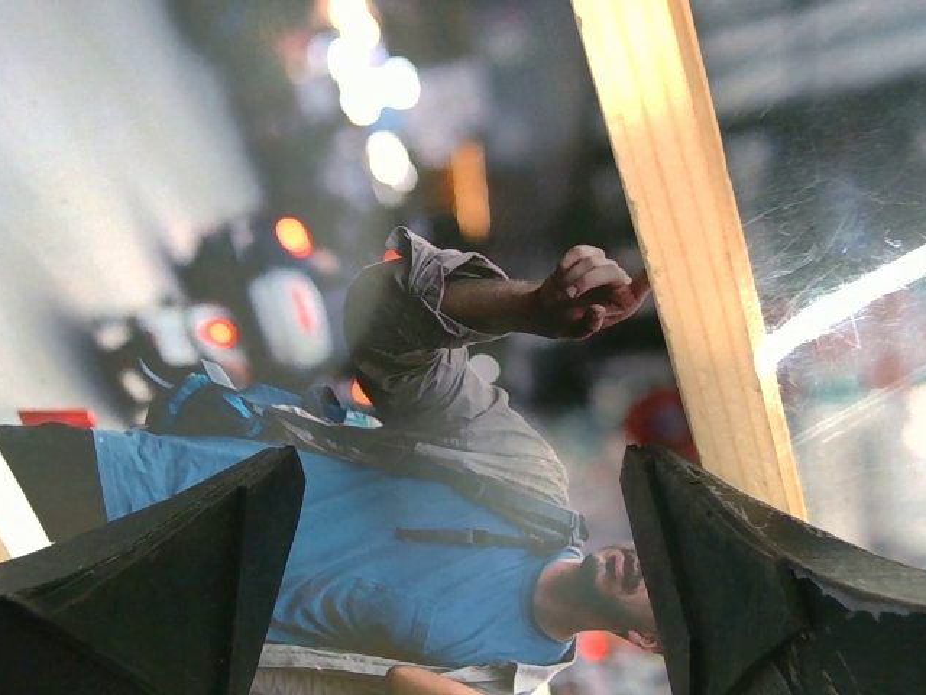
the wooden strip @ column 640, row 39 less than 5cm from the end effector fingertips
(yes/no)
No.

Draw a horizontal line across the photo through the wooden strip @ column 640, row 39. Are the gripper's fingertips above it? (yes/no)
No.

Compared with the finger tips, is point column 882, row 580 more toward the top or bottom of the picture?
Bottom.

